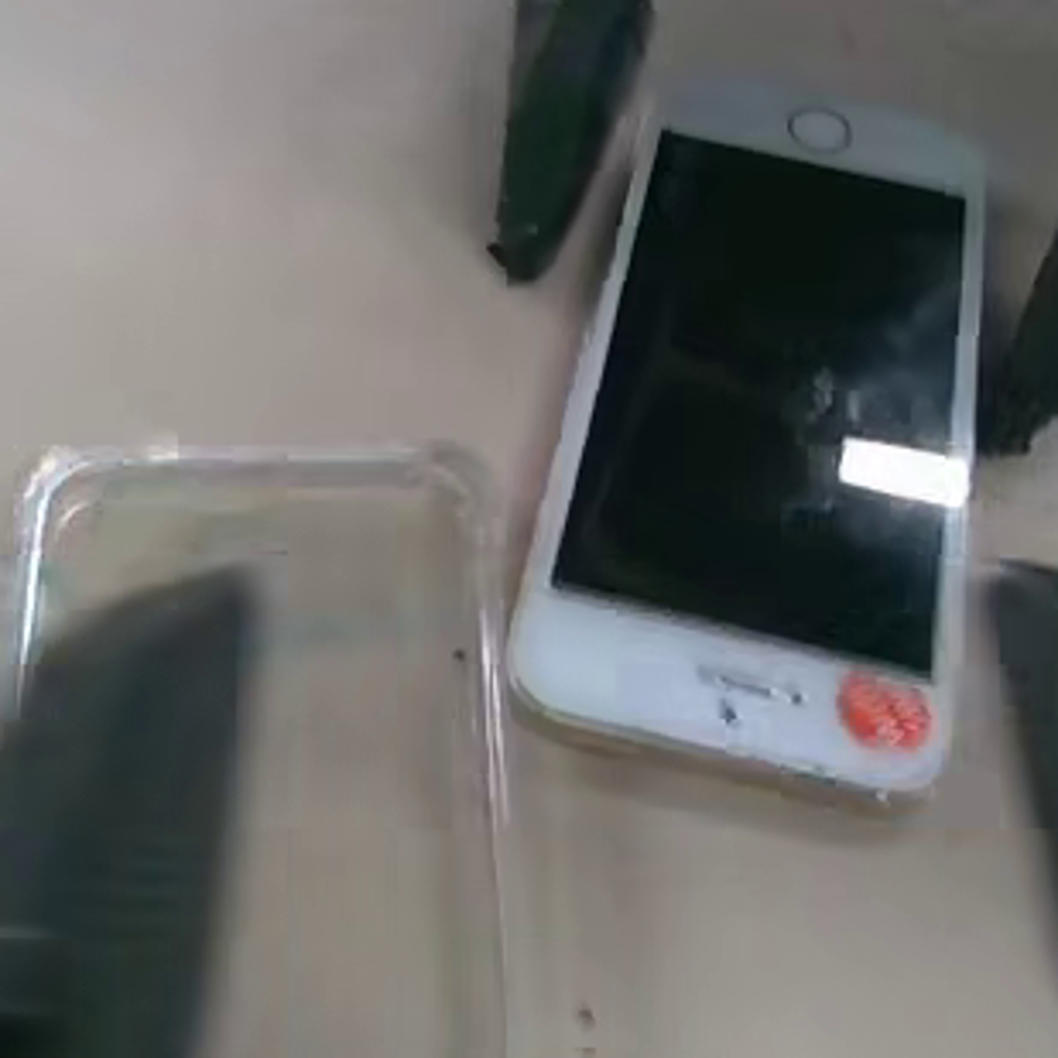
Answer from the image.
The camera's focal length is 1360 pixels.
the white smartphone span across: 5.4 centimeters
the white smartphone camera distance: 17.1 centimeters
the white smartphone at (748, 563) → the red sticker at (891, 717) length: 2.6 centimeters
depth at the red sticker: 16.2 centimeters
